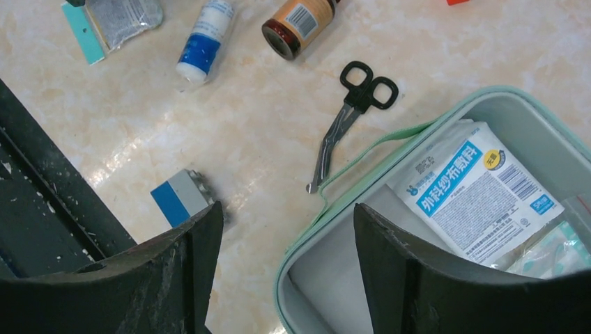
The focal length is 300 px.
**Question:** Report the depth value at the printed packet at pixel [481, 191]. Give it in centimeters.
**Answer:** ~25.3 centimeters.

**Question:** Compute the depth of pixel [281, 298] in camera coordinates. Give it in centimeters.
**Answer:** ~21.2 centimeters.

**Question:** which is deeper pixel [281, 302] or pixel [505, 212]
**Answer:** Pixel [505, 212].

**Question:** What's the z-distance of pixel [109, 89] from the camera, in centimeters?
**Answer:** ~32.0 centimeters.

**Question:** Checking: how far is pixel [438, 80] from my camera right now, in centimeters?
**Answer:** ~31.8 centimeters.

